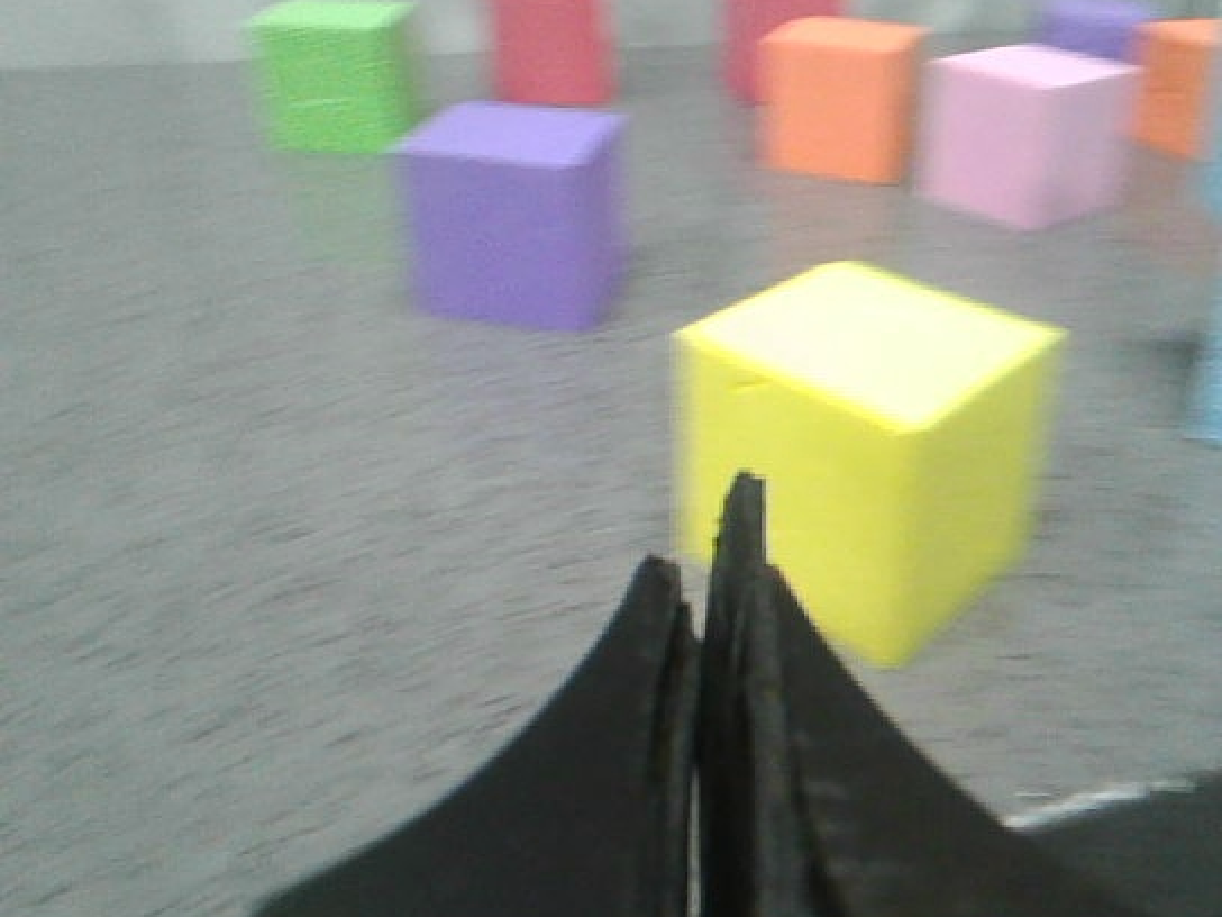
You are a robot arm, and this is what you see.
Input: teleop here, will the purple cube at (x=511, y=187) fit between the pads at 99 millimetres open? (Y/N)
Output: Y
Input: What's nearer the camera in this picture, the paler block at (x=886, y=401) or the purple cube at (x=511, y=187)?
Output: the paler block
